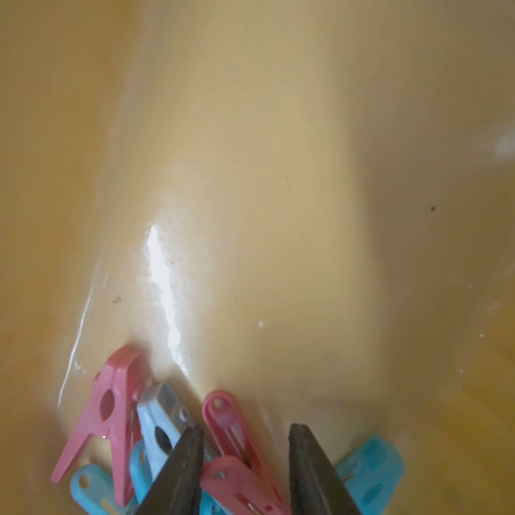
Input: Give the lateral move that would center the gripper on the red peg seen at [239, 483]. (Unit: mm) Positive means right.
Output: -3
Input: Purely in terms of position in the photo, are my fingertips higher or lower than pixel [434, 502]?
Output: higher
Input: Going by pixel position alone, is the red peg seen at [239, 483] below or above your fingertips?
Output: below
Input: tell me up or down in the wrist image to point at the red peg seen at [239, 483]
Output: down
